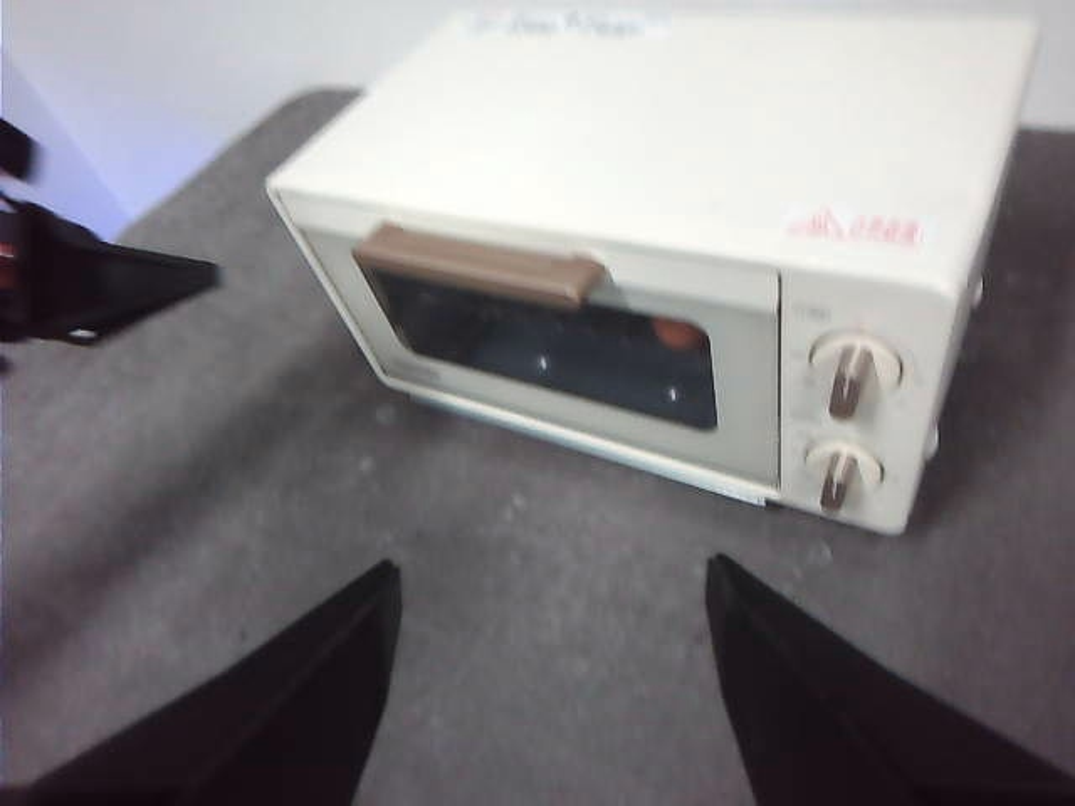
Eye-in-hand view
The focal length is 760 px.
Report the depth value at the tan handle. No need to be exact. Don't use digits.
Thirty-four centimetres.
